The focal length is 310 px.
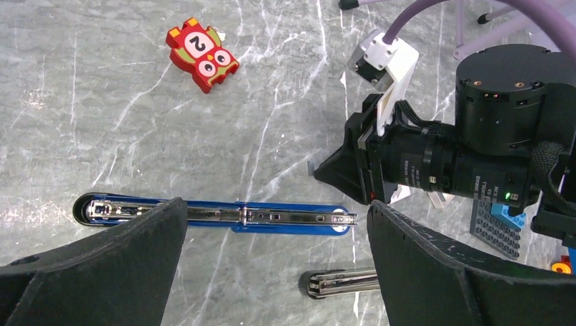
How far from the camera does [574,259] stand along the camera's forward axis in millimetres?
597

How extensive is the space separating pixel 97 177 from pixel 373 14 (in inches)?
18.02

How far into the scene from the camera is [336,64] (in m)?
0.442

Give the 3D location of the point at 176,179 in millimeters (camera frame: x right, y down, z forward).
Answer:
(-111, 17, 309)

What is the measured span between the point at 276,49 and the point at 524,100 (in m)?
0.285

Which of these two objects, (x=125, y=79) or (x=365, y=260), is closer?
(x=125, y=79)

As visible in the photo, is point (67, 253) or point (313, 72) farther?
point (313, 72)

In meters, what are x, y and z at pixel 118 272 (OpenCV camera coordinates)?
(-0.049, 0.032, 0.088)

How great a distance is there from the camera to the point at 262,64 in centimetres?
38.3

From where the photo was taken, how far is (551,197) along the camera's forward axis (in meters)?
0.204

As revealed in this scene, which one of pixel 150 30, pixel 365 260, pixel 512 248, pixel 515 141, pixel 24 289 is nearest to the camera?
pixel 24 289

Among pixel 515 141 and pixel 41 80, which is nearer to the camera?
pixel 515 141

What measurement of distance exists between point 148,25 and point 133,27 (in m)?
0.016

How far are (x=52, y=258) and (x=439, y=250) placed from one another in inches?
4.01

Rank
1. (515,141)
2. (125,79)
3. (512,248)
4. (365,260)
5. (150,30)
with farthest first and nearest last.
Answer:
(512,248) → (365,260) → (150,30) → (125,79) → (515,141)

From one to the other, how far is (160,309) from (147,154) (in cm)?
21.2

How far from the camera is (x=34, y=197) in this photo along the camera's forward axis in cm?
25.4

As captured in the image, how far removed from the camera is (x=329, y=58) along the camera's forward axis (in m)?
0.437

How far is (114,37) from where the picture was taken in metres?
0.307

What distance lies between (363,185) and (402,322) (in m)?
0.214

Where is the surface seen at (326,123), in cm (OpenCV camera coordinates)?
(5.1, -5.3, 41.2)

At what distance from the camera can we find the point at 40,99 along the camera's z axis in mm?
268

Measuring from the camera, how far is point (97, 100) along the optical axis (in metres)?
0.289
